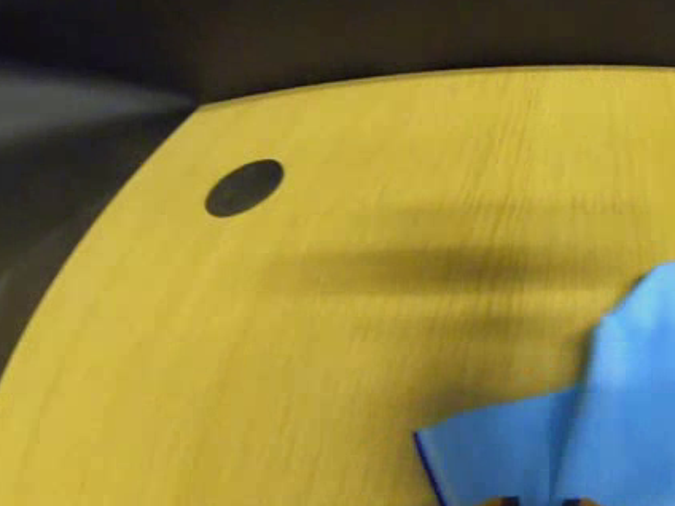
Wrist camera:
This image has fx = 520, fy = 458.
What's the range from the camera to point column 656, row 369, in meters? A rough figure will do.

0.14 meters, roughly.

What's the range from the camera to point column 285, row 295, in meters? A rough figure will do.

0.24 meters, roughly.

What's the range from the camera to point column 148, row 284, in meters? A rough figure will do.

0.29 meters, roughly.

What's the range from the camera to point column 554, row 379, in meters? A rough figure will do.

0.16 meters, roughly.

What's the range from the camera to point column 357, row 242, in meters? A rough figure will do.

0.25 meters, roughly.

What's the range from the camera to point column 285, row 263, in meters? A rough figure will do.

0.26 meters, roughly.

